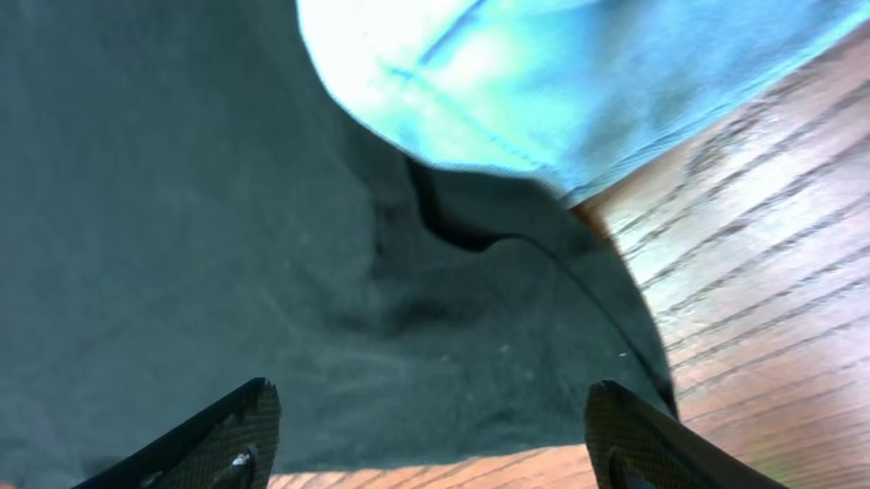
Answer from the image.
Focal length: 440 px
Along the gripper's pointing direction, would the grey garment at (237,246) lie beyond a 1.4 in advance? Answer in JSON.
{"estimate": true}
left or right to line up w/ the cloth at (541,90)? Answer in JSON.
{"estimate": "right"}
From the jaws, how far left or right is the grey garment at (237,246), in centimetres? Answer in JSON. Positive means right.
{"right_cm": -7}
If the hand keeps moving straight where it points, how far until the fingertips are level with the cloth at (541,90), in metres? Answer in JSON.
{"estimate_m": 0.02}
